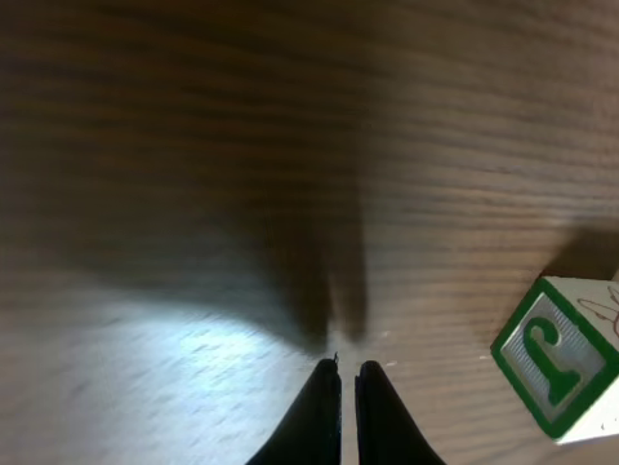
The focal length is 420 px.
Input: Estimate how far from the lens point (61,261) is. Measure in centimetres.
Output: 7.1cm
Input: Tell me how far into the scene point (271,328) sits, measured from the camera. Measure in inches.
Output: 3.6in
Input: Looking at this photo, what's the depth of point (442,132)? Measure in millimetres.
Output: 74mm
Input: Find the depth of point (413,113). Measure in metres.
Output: 0.070m
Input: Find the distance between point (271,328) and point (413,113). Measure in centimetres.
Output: 5.3cm
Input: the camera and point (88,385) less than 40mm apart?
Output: Nope
